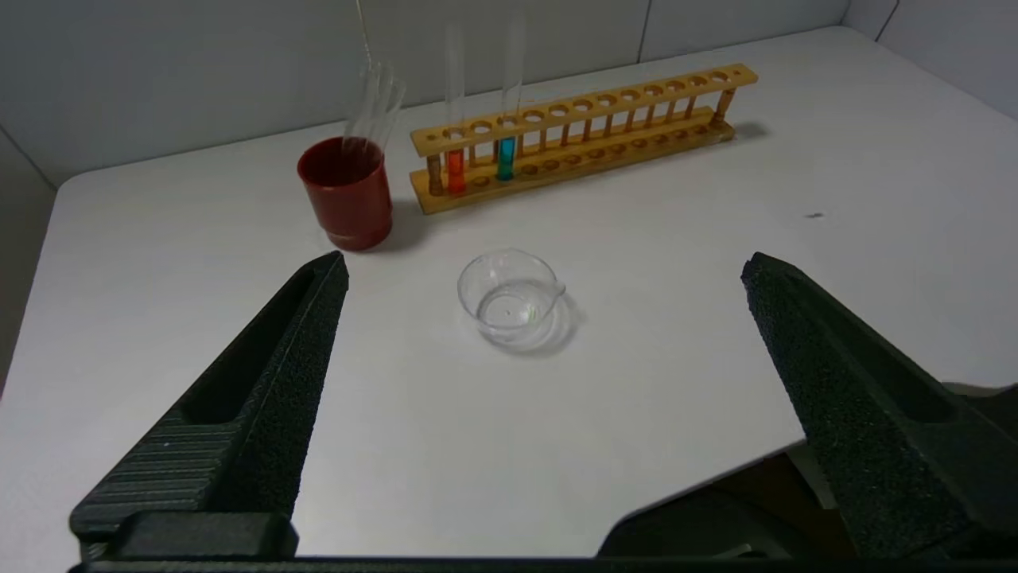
Operator: Let me know the depth of the container.
Robot: 19.1 inches
Operator: Before I do anything, I need to know how wide the container is.
Robot: 3.6 inches
